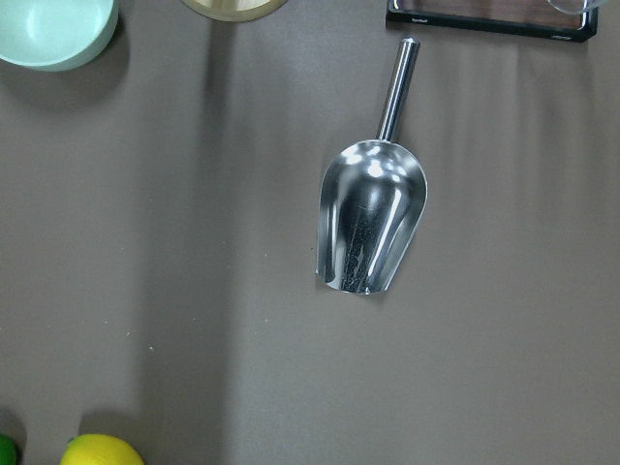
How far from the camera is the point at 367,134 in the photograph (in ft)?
1.497

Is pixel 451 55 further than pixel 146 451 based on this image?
Yes

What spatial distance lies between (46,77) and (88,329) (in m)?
0.254

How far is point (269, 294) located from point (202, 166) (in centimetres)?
14.4

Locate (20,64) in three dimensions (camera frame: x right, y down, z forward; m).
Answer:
(-0.262, -0.150, 0.402)

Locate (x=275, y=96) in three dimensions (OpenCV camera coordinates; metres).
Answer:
(-0.036, -0.137, 0.454)

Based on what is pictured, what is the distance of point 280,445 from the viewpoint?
1.434 feet

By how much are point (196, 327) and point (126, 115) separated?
0.730 ft

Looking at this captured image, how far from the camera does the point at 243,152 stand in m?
0.450

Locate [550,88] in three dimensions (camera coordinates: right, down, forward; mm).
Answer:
(249, -148, 466)

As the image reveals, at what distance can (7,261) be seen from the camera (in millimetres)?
436

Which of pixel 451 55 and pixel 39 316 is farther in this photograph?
pixel 451 55

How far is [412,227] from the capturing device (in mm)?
428

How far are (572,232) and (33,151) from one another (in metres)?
0.548

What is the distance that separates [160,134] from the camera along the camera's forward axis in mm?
448

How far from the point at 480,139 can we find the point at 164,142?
320 millimetres

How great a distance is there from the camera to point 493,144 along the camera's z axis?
1.510 ft

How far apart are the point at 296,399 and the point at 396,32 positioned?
0.385 metres

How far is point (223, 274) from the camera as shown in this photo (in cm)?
44.3

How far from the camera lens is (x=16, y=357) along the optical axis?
43.2cm
